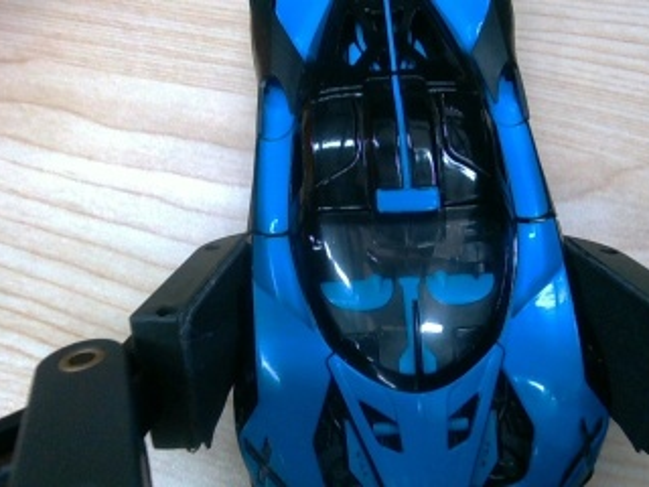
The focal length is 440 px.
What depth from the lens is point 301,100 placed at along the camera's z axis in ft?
0.281

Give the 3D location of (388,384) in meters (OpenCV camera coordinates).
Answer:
(0.011, 0.023, 0.071)

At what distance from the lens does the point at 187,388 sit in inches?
2.54

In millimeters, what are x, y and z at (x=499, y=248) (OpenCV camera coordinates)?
(31, 1, 76)

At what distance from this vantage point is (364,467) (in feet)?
0.228

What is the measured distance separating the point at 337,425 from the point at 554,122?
4.09 inches

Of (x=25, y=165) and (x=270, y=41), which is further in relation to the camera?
(x=25, y=165)

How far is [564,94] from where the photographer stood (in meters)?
0.125

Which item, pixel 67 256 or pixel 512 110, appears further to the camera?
pixel 67 256

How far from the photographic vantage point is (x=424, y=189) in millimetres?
79

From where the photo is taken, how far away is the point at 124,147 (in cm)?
13.3

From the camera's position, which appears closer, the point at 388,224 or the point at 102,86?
the point at 388,224

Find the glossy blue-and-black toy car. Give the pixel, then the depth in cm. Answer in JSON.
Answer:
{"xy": [406, 252], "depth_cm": 7.8}

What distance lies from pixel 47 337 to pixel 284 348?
0.073 meters

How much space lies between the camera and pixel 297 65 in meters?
0.086

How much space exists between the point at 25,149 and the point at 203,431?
0.113m

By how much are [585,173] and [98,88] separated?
147 mm

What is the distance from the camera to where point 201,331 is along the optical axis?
2.62 inches
